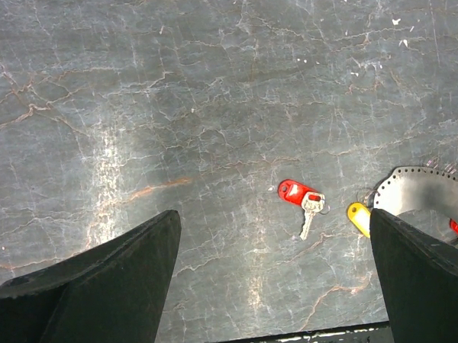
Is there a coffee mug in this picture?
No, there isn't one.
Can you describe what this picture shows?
Two dark gripper fingers reach over a gray, cracked-looking surface where a silver key with a red tag lies near a yellow tag and a curved metallic piece with small holes along its edge.
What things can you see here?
A silver key with a red tag, a yellow tag, a curved metallic piece, a bit of something red at the right edge, and two dark gripper fingers on a gray surface.
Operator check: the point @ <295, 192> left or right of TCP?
right
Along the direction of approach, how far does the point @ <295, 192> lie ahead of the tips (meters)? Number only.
0.119
